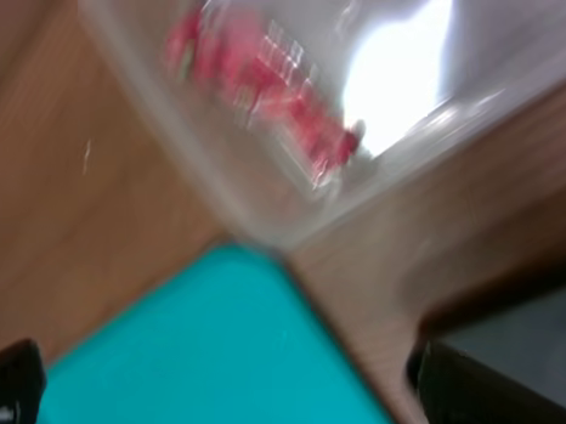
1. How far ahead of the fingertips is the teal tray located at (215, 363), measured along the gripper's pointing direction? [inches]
7.8
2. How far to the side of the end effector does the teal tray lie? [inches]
left 0.6
